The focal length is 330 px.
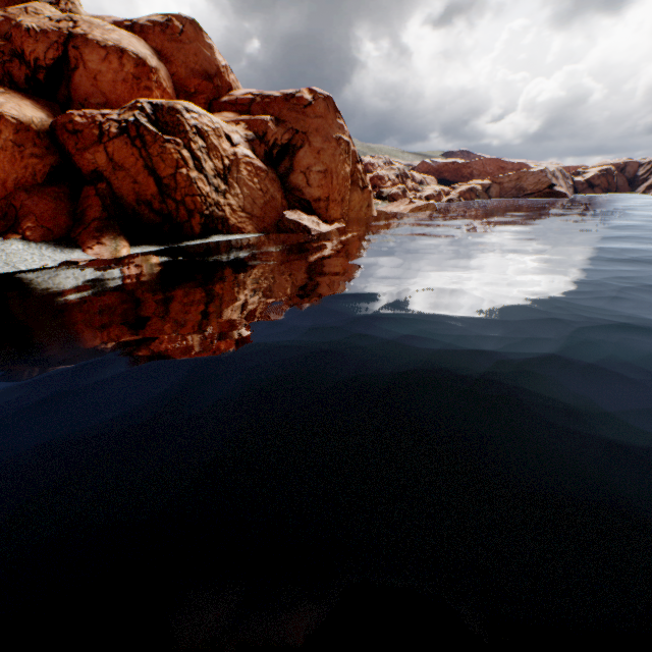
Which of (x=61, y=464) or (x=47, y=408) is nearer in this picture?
(x=61, y=464)

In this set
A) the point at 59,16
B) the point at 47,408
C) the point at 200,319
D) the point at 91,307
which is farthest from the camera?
the point at 59,16

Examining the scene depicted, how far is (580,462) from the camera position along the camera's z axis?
26.3ft

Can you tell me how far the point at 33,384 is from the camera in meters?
11.8

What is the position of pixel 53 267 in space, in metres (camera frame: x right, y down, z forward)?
(-24.59, -5.29, 29.42)

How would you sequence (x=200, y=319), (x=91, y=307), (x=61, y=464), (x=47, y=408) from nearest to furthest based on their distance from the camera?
(x=61, y=464) → (x=47, y=408) → (x=200, y=319) → (x=91, y=307)

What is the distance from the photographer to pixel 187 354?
13688mm

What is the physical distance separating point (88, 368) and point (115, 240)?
26691 mm

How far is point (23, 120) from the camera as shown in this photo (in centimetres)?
3381

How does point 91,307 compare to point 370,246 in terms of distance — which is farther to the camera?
point 370,246

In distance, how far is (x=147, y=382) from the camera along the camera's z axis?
38.8 ft

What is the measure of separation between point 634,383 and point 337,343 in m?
10.4

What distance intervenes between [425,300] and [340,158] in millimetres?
40707

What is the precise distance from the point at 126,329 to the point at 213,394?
26.9ft

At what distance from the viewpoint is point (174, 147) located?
125 feet

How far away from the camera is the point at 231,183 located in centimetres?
4325

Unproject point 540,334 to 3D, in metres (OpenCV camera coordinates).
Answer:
(9.47, 0.38, 14.40)

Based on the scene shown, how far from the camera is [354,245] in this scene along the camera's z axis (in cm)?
3531

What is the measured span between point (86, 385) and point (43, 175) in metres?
38.1

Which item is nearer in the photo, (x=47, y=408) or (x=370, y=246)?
(x=47, y=408)

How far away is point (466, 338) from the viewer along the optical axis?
14195 mm

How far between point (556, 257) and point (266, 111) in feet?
147

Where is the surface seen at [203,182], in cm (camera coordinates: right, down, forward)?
(-1509, -1759, 4006)
